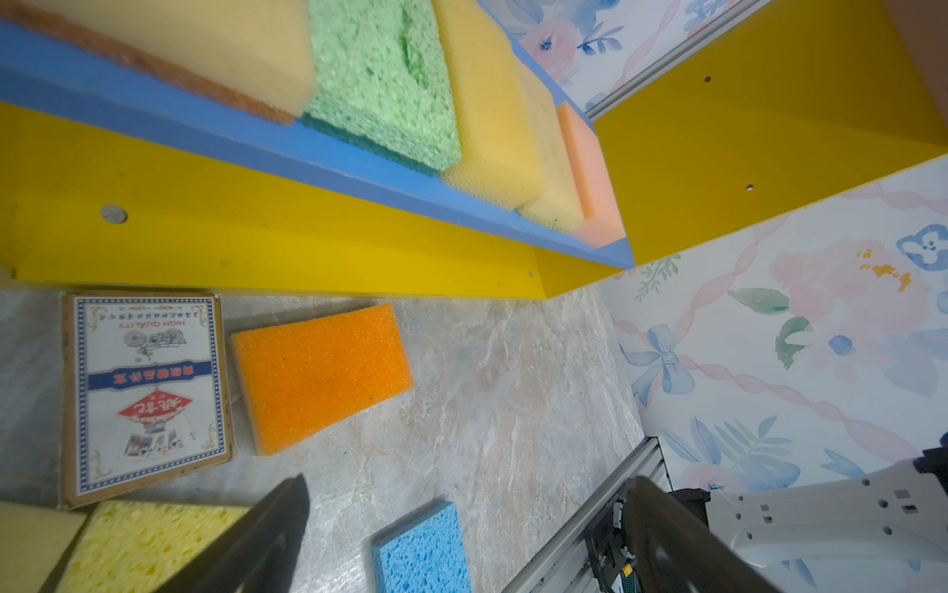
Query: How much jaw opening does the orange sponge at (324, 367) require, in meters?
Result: 0.067 meters
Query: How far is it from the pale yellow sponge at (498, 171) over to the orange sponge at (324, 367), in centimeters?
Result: 16.5 centimeters
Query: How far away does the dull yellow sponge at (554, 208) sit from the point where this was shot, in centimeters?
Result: 22.5 centimeters
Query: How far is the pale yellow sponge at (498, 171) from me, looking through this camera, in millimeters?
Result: 173 millimeters
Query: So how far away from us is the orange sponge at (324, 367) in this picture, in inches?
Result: 9.0 inches
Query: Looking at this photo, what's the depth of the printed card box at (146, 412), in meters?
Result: 0.159 meters
